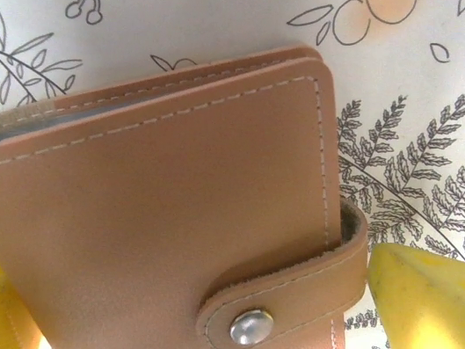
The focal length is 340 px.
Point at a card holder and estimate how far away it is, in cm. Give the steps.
Pixel: (156, 217)
Opposite edges: (3, 267), (338, 192)
Apparent size = √((338 - 3)² + (267 - 192)²) = 343 px
True size ≈ 6.8 cm
Depth = focal length · true size / apparent size = 340 · 6.8 / 343 = 6.7 cm
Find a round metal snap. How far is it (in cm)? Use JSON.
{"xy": [250, 327], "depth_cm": 7.2}
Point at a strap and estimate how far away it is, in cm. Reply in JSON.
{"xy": [289, 296], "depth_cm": 7.3}
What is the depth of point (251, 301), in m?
0.071
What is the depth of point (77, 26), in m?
0.070
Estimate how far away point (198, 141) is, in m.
0.061
